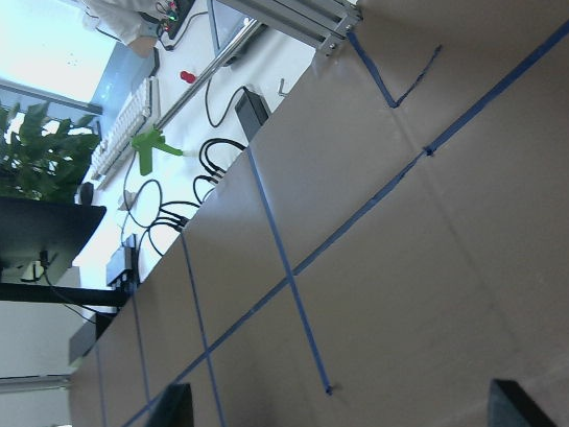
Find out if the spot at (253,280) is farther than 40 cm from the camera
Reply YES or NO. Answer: YES
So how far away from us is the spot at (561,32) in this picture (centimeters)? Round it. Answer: Approximately 41 cm.
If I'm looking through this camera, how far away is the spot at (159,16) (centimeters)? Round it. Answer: Roughly 145 cm.
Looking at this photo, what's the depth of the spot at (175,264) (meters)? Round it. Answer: Its depth is about 0.91 m.
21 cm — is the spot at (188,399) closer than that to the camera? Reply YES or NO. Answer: YES
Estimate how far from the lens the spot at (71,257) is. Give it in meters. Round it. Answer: Depth: 1.17 m.
